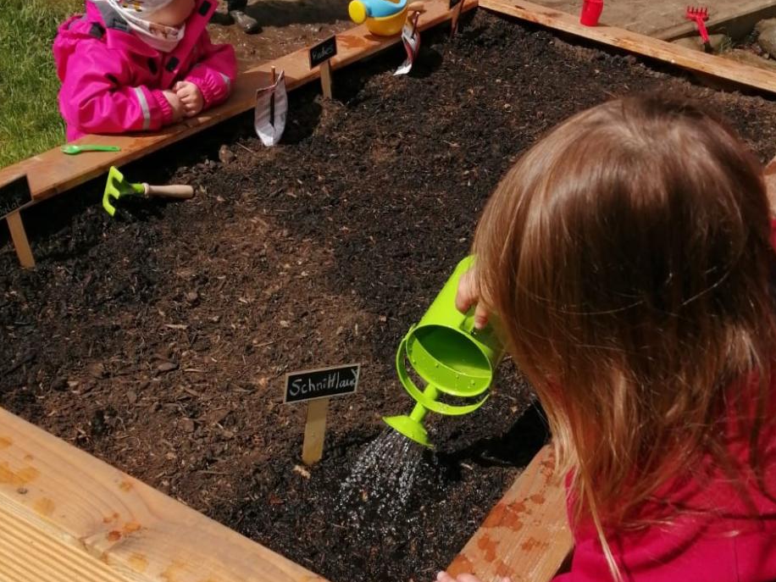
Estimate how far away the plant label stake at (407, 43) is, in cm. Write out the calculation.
Endpoints: (416, 10), (403, 76)
Physical span ≈ 23.2 cm
Span in pixels = √((416 − 403)² + (76 − 10)²) = 67 px
Focal length ≈ 1030 px
Distance from the camera = focal length × physical span ÷ span in pixels = 1030 × 23.2 ÷ 67 = 356.7 cm
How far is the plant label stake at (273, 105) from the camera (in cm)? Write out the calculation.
Endpoints: (277, 72), (272, 147)
Physical span ≈ 22.3 cm
Span in pixels = √((277 − 272)² + (147 − 72)²) = 75 px
Distance from the camera = focal length × physical span ÷ span in pixels = 1030 × 22.3 ÷ 75 = 306.3 cm
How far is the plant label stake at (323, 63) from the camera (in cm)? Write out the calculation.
Endpoints: (327, 37), (326, 100)
Physical span ≈ 19.7 cm
Span in pixels = √((327 − 326)² + (100 − 37)²) = 63 px
Distance from the camera = focal length × physical span ÷ span in pixels = 1030 × 19.7 ÷ 63 = 322.1 cm
